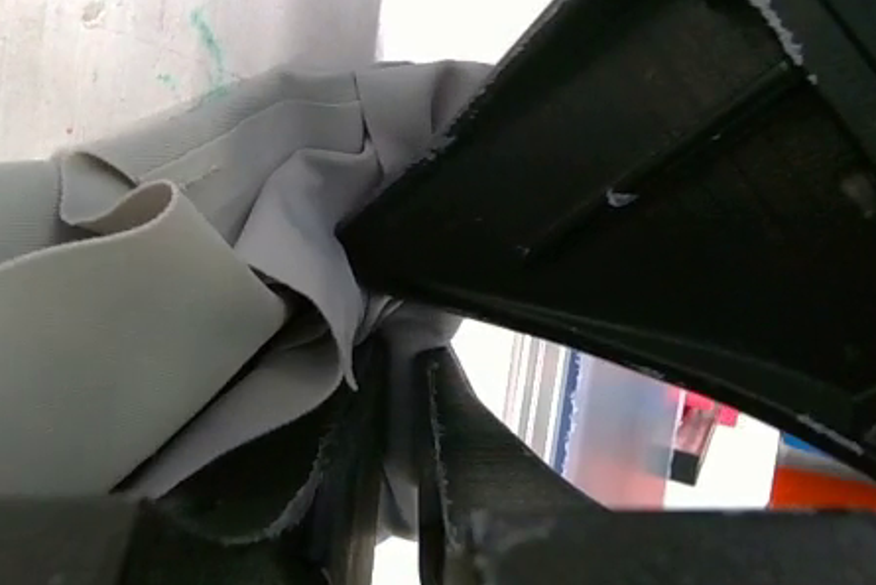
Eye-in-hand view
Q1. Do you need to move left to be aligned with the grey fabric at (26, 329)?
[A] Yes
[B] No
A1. A

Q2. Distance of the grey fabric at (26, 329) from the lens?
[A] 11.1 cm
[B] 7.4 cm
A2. B

